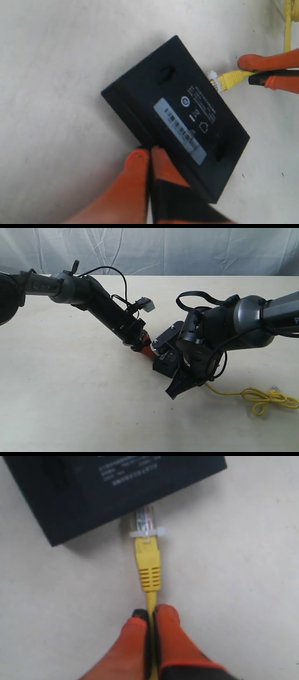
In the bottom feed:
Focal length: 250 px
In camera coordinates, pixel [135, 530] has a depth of 11 cm.
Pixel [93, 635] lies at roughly 13 cm from the camera.
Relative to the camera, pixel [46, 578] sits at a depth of 12 cm.
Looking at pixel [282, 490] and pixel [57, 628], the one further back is pixel [282, 490].
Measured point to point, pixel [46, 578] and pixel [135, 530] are 5 cm apart.
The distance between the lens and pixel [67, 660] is 13 cm.
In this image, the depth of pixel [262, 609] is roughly 17 cm.
